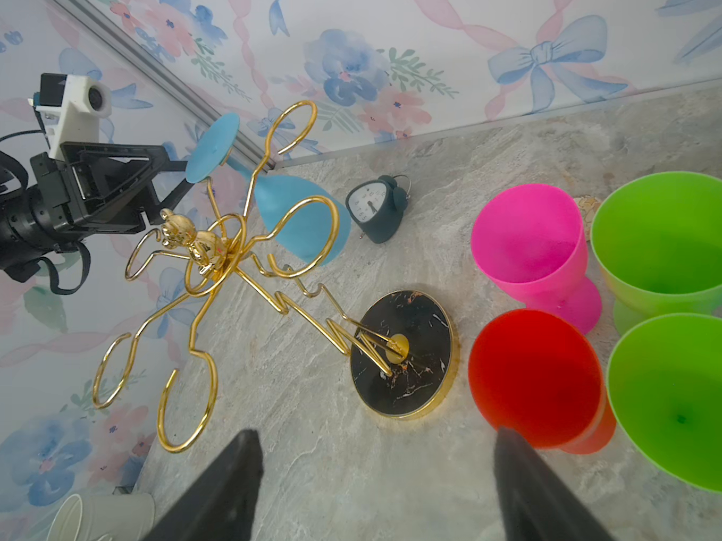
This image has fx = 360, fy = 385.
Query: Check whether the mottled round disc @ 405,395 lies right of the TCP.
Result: Yes
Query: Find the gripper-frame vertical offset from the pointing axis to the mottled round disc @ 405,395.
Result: 0.258m down
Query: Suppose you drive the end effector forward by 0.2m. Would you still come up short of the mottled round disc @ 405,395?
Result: Yes
